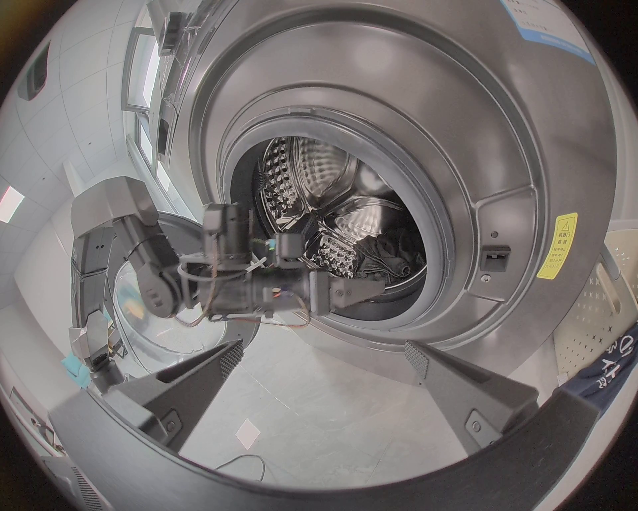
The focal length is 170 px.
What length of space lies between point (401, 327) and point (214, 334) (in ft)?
1.35

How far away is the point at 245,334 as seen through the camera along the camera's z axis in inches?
15.55

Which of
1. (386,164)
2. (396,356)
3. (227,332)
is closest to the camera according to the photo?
(386,164)

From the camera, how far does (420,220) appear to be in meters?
0.11

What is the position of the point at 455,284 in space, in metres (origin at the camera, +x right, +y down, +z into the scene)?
(0.120, 0.026, 0.128)

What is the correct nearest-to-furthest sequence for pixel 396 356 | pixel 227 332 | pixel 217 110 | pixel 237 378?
pixel 217 110 < pixel 396 356 < pixel 227 332 < pixel 237 378

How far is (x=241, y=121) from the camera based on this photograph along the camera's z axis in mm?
132

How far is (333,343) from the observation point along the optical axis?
0.42 metres

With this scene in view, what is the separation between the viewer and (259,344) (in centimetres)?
74.0

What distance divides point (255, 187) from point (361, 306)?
28.0 cm

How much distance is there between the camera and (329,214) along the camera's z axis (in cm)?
55.6

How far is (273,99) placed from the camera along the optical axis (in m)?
0.10

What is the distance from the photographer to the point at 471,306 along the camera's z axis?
0.426 feet

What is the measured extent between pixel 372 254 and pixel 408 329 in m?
0.17

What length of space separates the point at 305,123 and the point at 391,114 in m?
0.06

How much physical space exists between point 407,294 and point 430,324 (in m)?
0.06

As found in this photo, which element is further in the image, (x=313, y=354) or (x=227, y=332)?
(x=313, y=354)

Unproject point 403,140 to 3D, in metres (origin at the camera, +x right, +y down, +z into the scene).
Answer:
(0.051, -0.070, 0.087)

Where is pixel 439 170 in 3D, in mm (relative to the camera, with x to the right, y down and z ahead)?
(74, -52, 86)

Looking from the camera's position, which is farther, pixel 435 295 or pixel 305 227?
pixel 305 227

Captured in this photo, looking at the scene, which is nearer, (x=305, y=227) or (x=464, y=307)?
(x=464, y=307)

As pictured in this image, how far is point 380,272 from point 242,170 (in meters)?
0.29

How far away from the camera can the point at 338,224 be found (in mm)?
555
